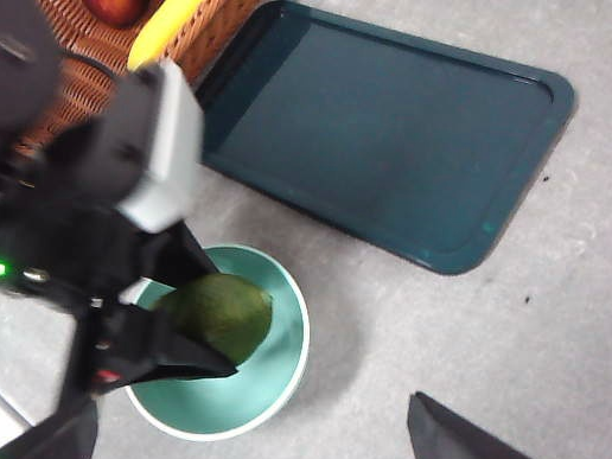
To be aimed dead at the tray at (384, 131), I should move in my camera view up.
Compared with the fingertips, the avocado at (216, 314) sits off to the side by 18 mm to the left.
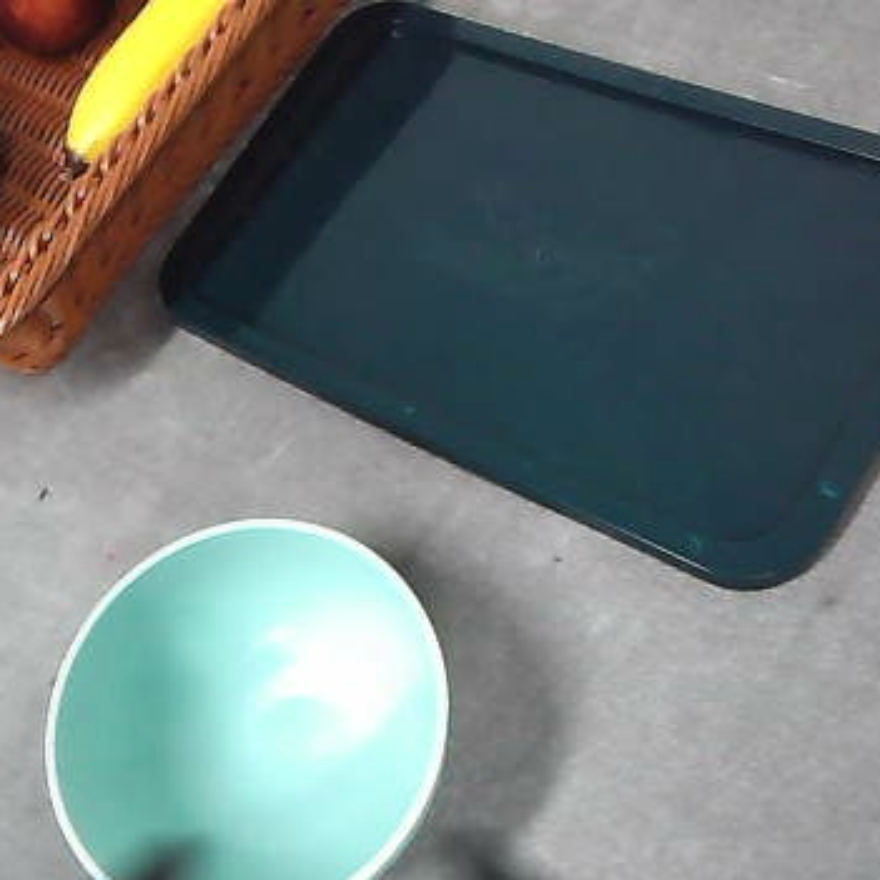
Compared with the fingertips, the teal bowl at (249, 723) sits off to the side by 22 mm to the left.
